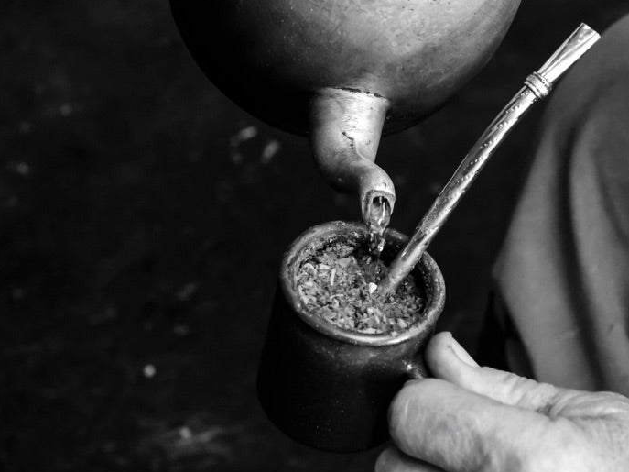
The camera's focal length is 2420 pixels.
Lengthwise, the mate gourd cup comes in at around 10 centimetres.
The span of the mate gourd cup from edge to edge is 7 centimetres.
